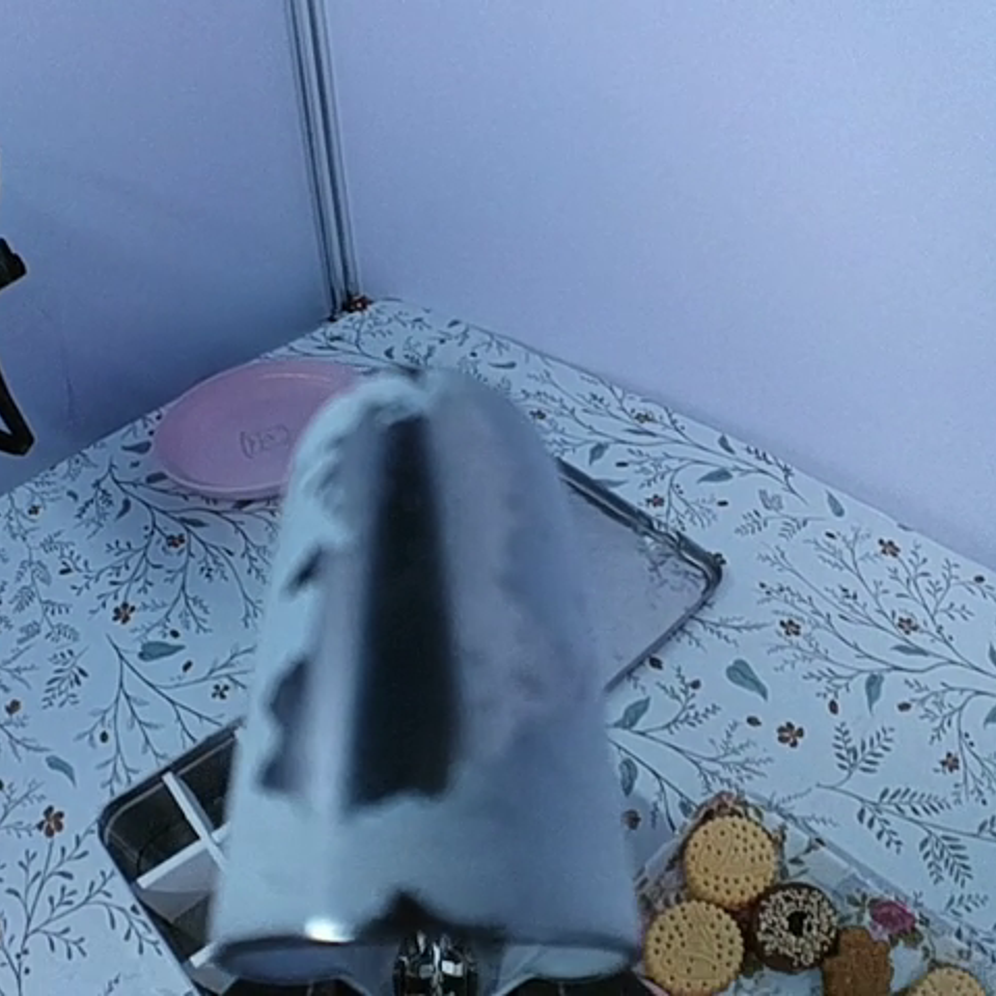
sideways and up-down fingertip shift to the orange cookie at (727, 851)	Right 14.6 cm, down 19.3 cm.
camera depth of the orange cookie at (727, 851)	29.1 cm.
